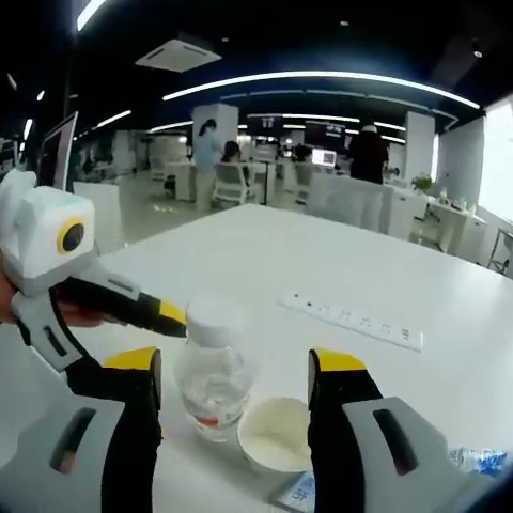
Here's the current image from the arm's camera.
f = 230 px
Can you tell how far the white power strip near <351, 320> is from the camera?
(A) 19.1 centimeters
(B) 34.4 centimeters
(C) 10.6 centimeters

B

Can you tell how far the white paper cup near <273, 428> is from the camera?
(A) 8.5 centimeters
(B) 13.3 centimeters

B

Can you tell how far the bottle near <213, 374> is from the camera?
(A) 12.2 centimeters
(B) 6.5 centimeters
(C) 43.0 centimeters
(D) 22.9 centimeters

A

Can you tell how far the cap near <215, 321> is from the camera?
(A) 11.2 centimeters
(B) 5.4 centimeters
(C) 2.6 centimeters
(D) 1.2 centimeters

A

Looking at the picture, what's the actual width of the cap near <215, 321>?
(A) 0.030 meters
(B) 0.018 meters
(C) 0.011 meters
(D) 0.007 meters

A

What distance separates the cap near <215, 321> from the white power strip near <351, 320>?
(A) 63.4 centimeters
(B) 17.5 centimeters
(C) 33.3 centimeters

C

